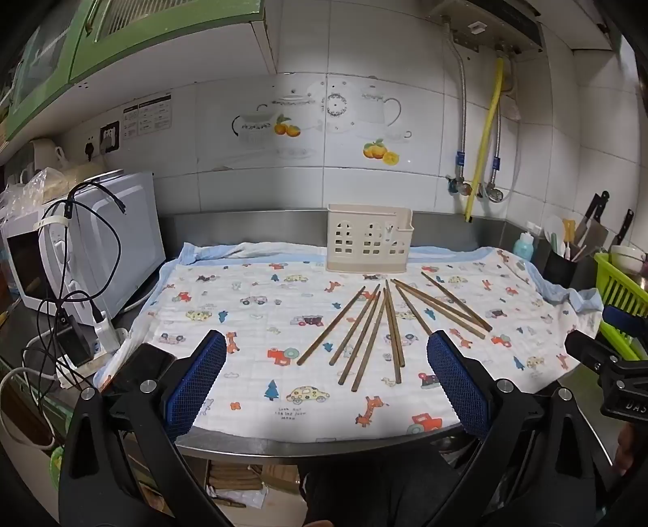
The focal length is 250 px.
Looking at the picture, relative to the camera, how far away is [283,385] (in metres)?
0.289

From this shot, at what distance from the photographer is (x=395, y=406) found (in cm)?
26.1

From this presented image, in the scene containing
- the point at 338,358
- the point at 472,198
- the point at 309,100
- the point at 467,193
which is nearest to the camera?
the point at 338,358

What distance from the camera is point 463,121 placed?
52.8 centimetres

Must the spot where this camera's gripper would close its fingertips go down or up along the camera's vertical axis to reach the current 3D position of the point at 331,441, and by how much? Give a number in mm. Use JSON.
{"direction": "down", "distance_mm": 161}

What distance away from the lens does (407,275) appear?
56.5 centimetres

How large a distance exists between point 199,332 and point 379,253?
15.82 inches

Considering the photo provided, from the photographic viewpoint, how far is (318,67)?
48.0cm

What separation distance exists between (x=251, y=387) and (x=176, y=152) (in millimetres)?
592

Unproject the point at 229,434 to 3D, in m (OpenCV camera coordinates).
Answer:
(-0.110, 0.194, 0.215)

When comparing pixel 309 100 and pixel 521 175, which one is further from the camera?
pixel 521 175

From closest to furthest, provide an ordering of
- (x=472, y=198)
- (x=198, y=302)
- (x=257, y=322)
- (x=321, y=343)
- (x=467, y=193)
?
(x=321, y=343) → (x=257, y=322) → (x=198, y=302) → (x=467, y=193) → (x=472, y=198)

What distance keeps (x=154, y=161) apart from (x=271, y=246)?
0.417 meters

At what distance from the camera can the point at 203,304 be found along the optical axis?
0.429 metres

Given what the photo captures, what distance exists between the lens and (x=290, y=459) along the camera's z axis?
20.5cm

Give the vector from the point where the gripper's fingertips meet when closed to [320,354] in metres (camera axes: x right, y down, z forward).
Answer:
(-0.009, 0.098, 0.213)

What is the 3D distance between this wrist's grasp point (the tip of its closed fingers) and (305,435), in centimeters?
18.4

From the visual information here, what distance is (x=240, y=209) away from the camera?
620 millimetres

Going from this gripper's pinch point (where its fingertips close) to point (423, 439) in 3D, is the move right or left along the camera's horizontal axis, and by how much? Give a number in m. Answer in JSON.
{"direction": "right", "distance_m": 0.113}

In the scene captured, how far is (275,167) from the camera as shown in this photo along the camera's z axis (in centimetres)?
58.6

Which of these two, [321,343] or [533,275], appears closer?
[321,343]

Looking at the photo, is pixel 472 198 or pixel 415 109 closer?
pixel 415 109

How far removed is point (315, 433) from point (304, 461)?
3.6 cm

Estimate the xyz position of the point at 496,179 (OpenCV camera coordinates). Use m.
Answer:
(0.560, -0.272, 0.649)

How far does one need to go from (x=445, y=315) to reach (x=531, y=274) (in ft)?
1.264

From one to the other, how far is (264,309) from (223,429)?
9.32 inches

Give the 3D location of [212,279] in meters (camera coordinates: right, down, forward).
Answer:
(-0.253, 0.038, 0.512)
